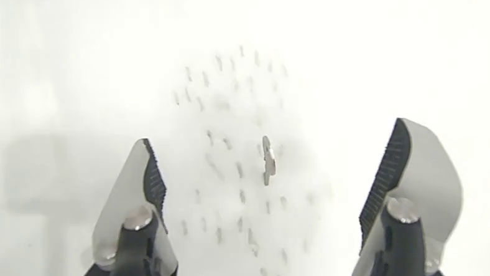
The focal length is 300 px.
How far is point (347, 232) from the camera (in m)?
0.18
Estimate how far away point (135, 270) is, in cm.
7.2
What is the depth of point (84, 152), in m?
0.14
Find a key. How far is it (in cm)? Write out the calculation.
Position in the image: (270, 159)
Opposite edges: (268, 137), (269, 179)
Span in the image = √((269 − 268)² + (179 − 137)²) = 42 px
Actual span ≈ 2.3 cm
Depth = focal length × actual span / span in the image = 300 × 2.3 / 42 = 16.4 cm
